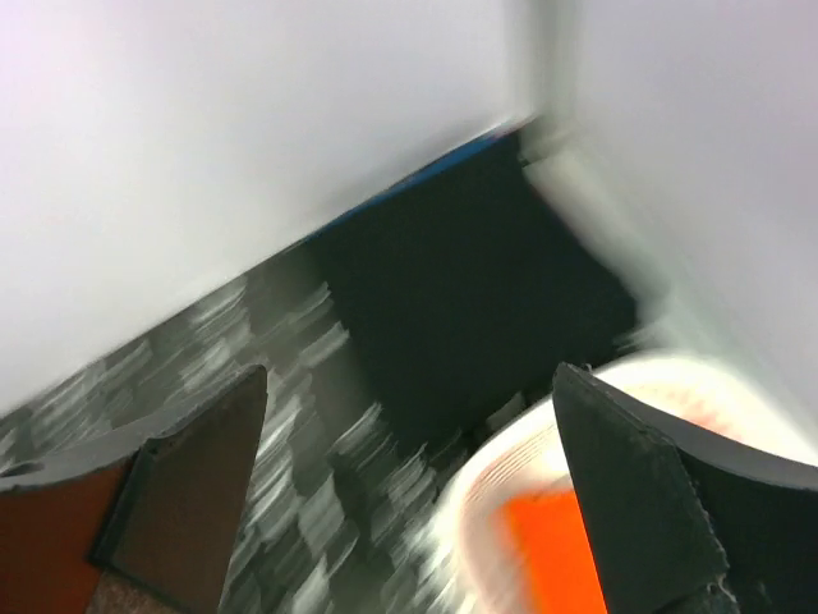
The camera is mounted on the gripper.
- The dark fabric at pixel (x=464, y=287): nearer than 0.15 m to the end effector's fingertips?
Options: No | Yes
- No
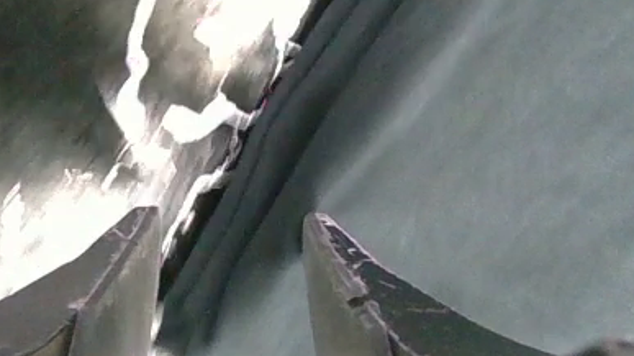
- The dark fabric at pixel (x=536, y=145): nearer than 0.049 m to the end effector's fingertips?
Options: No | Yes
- No
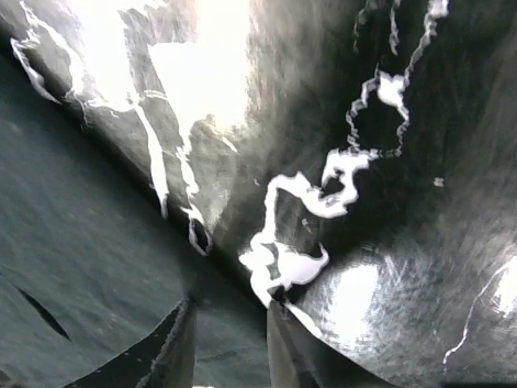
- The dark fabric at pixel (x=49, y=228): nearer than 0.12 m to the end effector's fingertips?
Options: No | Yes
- Yes
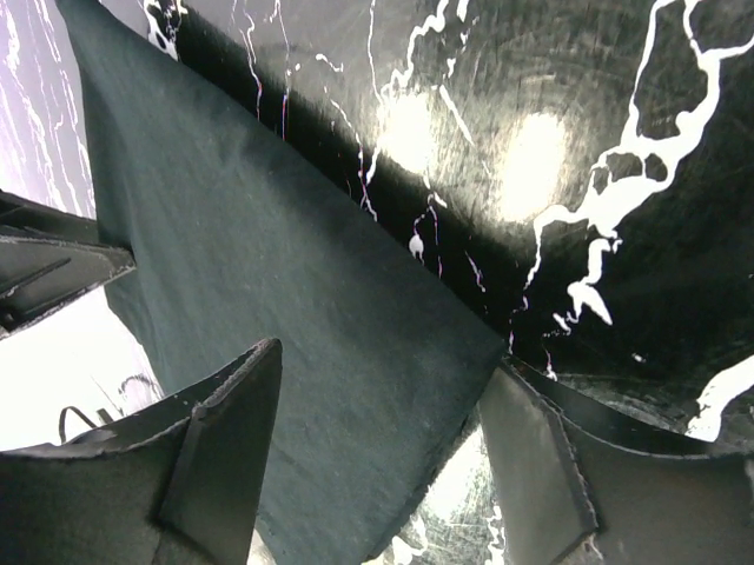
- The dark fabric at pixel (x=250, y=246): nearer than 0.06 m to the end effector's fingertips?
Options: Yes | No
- No
